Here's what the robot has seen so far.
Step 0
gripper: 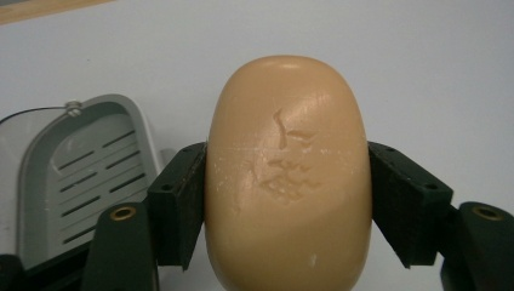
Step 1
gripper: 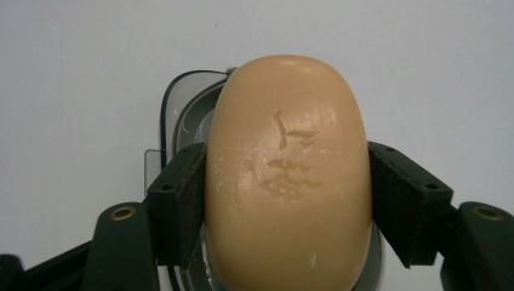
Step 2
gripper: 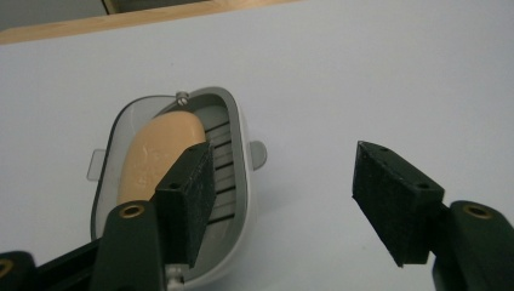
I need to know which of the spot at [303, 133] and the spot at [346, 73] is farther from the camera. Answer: the spot at [346, 73]
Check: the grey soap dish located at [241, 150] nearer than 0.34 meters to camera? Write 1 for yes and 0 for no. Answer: 1
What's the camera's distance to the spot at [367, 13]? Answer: 0.369 meters
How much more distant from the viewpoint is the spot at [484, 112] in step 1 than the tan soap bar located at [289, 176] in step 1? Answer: 0.120 meters
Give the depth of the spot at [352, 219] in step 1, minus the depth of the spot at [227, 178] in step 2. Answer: -0.087 meters
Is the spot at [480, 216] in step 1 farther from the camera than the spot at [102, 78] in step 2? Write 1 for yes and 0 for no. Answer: 0
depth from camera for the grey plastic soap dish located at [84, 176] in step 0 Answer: 0.162 meters
